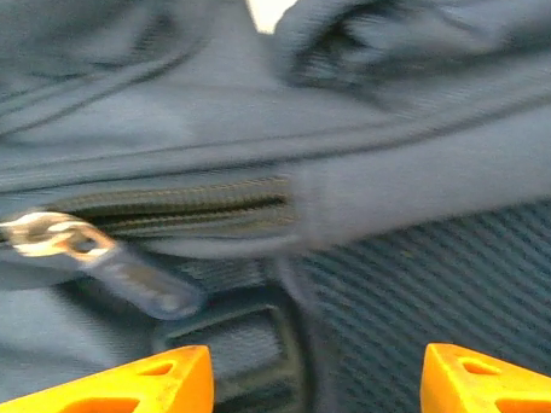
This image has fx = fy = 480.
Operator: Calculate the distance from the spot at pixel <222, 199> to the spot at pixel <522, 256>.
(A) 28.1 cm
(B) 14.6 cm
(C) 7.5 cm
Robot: (C) 7.5 cm
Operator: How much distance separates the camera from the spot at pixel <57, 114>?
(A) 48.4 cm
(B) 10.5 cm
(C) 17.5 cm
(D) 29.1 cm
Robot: (B) 10.5 cm
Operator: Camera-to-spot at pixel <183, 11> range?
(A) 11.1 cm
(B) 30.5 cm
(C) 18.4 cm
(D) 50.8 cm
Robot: (A) 11.1 cm
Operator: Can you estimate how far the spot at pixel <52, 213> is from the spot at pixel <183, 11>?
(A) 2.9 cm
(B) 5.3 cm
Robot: (B) 5.3 cm
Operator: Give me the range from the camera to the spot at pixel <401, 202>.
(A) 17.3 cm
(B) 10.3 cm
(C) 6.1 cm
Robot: (B) 10.3 cm
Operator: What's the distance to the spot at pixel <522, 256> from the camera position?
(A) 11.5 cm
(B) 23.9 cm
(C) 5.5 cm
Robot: (A) 11.5 cm
